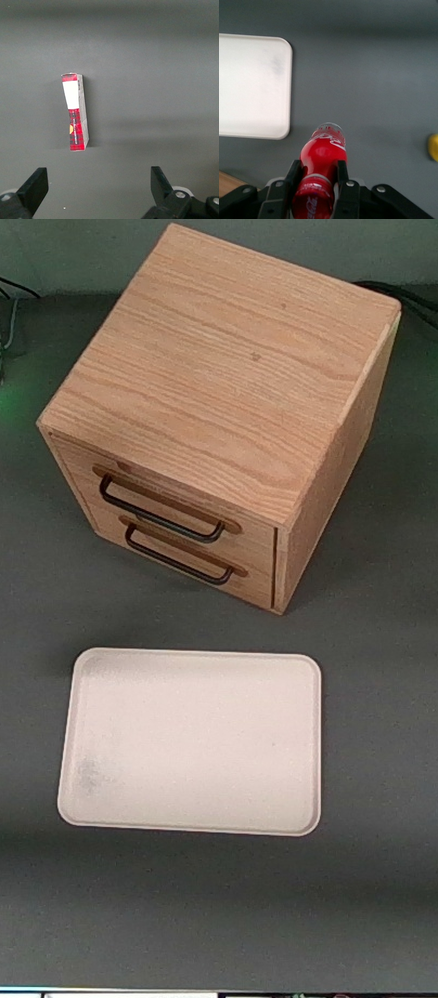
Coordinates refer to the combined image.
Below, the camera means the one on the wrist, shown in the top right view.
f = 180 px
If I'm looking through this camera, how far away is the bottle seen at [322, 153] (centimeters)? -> It's roughly 16.2 cm from the lens.
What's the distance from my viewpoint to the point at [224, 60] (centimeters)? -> It's about 46.2 cm away.
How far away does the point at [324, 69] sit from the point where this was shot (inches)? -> The camera is 18.6 in from the point at [324, 69].
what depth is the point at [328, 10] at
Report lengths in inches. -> Roughly 17.8 in.
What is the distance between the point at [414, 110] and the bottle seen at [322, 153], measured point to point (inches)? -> Roughly 16.5 in in a straight line.
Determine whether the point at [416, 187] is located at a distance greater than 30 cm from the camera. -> Yes
